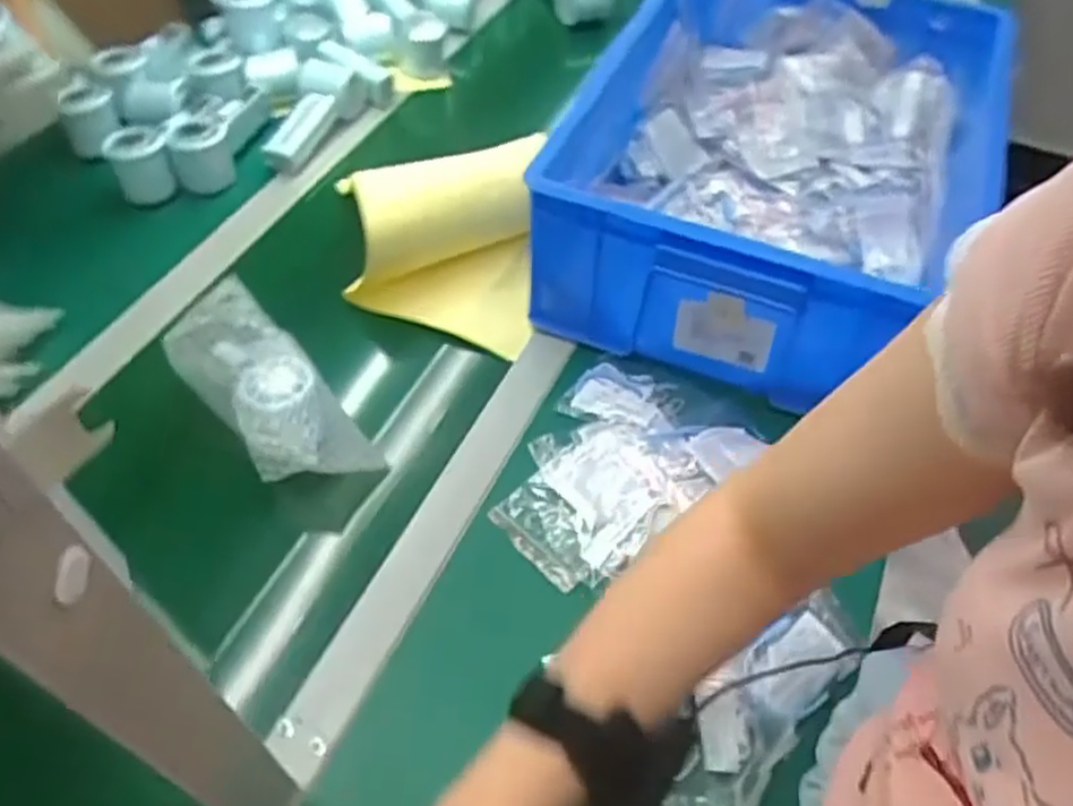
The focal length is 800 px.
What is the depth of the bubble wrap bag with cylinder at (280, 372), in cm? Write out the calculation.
Edges: (226, 277), (382, 470)
Actual span ~ 19.7 cm
Span in pixels = sqrt((382 - 226)**2 + (470 - 277)**2) = 248 px
Depth = focal length * actual span / span in pixels = 800 * 19.7 / 248 = 63.5 cm
